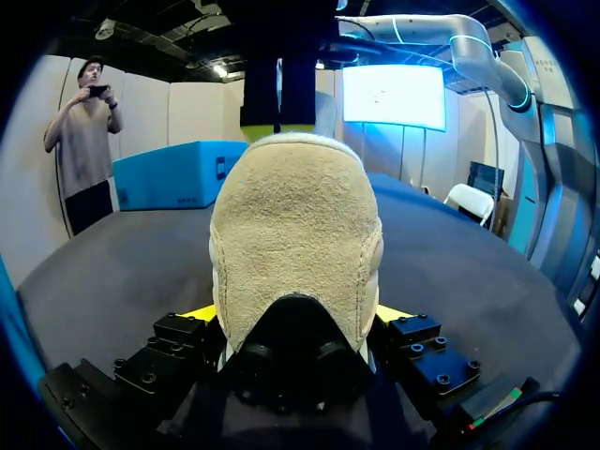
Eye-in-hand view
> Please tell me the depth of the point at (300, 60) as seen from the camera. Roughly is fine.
0.09 metres
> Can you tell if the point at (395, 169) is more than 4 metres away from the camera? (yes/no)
No
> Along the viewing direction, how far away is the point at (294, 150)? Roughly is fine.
0.07 metres
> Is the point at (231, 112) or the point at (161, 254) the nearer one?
The point at (161, 254)
